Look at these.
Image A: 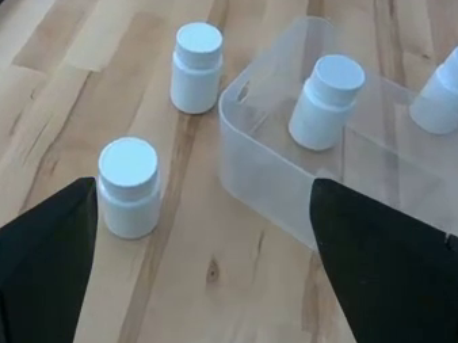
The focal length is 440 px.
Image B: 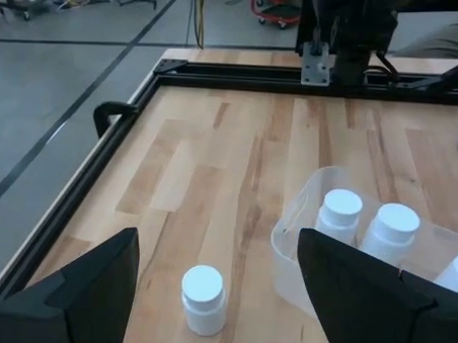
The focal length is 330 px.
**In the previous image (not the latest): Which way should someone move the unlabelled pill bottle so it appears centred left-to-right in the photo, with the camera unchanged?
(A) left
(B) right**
(B) right

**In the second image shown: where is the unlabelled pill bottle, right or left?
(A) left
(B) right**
(B) right

